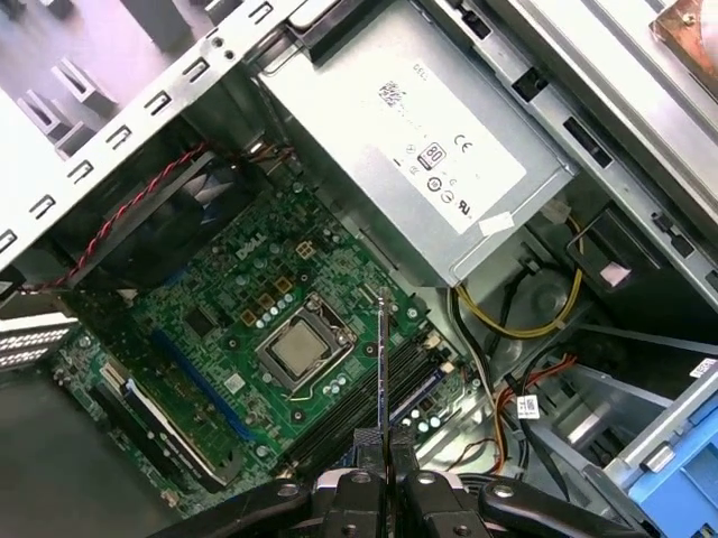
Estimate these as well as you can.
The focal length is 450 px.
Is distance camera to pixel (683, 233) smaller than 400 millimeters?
Yep.
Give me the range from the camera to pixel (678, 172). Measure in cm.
18 centimeters.
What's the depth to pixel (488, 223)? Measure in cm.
20 centimeters.
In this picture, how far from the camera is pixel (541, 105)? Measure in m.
0.19 meters.
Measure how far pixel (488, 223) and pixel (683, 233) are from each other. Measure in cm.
8 centimeters.
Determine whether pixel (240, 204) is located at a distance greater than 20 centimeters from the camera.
Yep.
